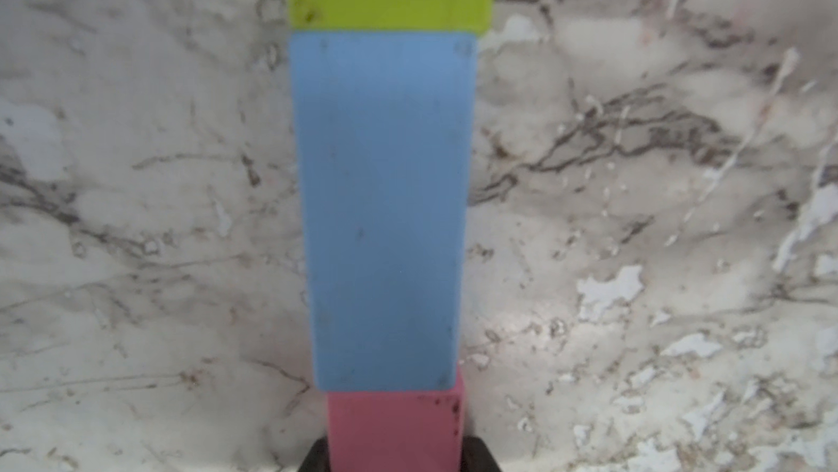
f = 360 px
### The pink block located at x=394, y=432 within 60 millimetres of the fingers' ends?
yes

